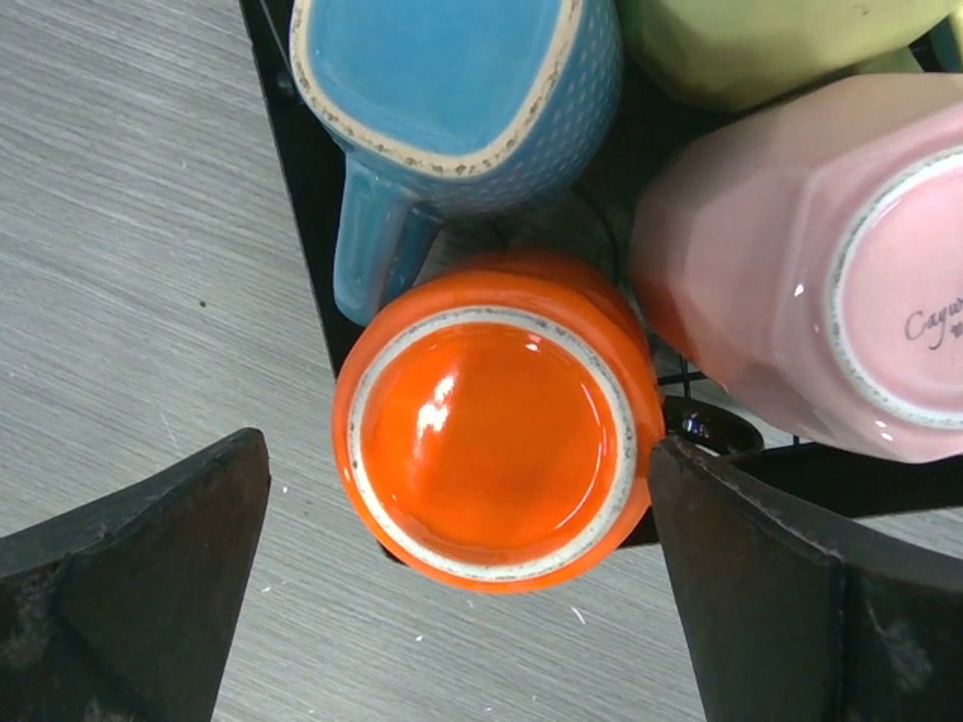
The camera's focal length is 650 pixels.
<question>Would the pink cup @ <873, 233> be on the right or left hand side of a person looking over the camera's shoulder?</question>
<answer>right</answer>
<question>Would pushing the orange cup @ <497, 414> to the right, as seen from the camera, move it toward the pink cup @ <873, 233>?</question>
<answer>yes</answer>
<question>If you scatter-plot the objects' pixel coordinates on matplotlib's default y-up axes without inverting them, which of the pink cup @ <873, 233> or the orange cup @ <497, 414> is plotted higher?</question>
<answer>the orange cup</answer>
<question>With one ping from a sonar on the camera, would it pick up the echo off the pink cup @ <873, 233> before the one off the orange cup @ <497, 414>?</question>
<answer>yes</answer>
